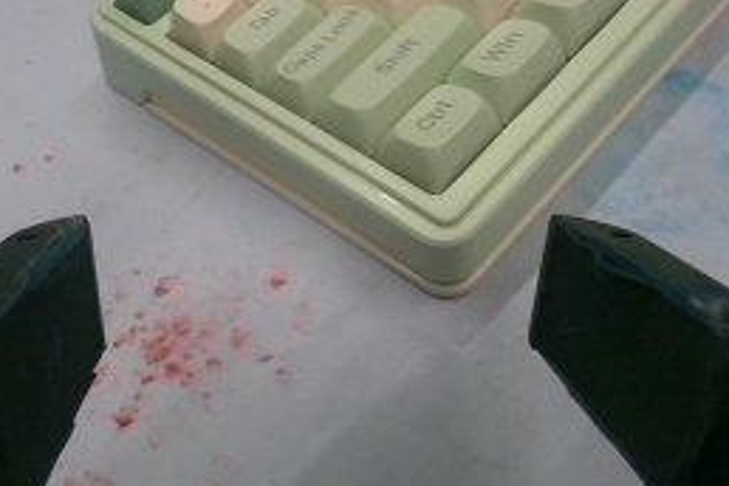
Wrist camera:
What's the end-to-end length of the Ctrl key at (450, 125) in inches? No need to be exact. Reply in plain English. From one end to the other, the Ctrl key at (450, 125) is roughly 1 inch.
